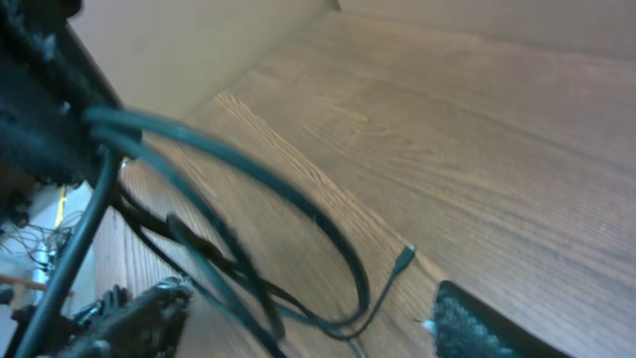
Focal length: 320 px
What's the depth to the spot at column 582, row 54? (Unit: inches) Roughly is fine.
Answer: around 18 in
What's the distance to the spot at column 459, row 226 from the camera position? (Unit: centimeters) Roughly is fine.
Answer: around 36 cm
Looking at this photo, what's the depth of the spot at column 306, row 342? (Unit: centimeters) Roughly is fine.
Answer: around 35 cm
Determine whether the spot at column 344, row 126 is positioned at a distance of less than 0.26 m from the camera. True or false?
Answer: false
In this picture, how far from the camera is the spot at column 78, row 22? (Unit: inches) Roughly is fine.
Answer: around 26 in
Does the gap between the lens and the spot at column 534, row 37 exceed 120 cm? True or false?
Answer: false
